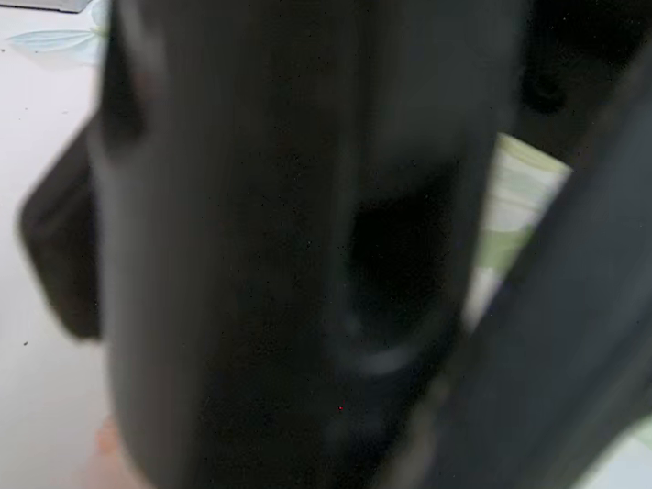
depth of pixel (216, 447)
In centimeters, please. 6 centimeters.
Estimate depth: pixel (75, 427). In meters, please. 0.20 meters.
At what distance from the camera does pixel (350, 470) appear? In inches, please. 2 inches.
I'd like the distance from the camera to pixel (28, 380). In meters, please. 0.21 meters.
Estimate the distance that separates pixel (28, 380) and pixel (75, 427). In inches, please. 1 inch.
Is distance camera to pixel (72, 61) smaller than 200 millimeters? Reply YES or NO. NO.
